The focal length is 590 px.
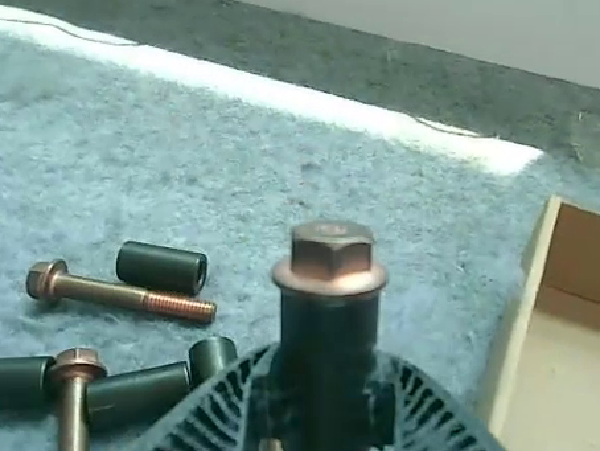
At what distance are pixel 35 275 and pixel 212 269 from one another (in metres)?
0.070

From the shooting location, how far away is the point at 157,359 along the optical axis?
0.240 m

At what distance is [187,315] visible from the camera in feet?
0.826

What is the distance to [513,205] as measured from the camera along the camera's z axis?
0.319 m

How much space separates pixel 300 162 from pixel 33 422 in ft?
0.605

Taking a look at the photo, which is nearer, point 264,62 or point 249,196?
point 249,196

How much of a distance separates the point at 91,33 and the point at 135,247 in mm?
231

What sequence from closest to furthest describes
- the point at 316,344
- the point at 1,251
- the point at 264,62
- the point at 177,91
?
1. the point at 316,344
2. the point at 1,251
3. the point at 177,91
4. the point at 264,62

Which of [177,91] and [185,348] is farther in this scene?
[177,91]

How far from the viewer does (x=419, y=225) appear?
303mm

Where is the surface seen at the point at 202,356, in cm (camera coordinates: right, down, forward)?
(-3.6, 4.9, 22.5)

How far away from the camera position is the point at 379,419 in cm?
10.9

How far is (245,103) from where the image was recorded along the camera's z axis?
0.378m

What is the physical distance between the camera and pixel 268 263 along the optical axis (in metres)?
0.279

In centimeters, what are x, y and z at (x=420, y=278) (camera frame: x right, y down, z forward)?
(5.7, 2.5, 27.6)

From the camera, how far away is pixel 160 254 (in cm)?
26.0

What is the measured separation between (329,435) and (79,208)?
228mm

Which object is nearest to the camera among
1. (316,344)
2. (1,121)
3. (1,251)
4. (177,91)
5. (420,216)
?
(316,344)

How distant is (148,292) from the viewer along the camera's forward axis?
0.253m

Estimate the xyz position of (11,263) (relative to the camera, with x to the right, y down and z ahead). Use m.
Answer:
(-0.125, 0.017, 0.274)

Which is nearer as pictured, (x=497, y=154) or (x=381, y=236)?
(x=381, y=236)

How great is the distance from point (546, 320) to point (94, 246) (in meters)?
0.208

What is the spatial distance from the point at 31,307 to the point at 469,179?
22.9 centimetres
